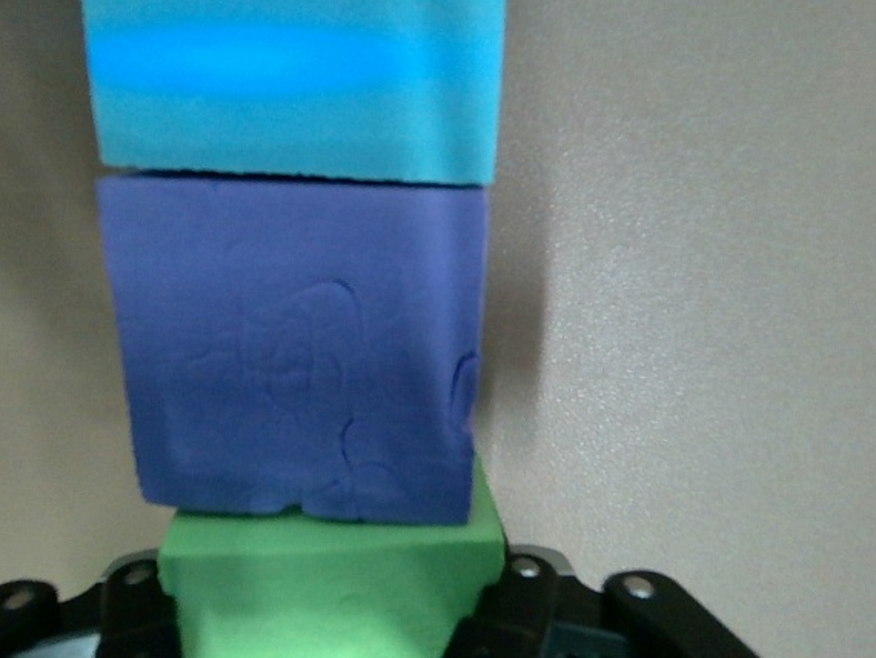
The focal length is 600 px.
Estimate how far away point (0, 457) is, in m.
0.177
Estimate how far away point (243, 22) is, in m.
0.081
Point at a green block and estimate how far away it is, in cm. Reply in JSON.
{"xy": [323, 580], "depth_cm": 9.8}
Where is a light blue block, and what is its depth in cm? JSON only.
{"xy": [291, 45], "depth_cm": 8.1}
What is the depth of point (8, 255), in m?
0.157
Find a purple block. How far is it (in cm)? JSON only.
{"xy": [300, 366], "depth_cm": 9.4}
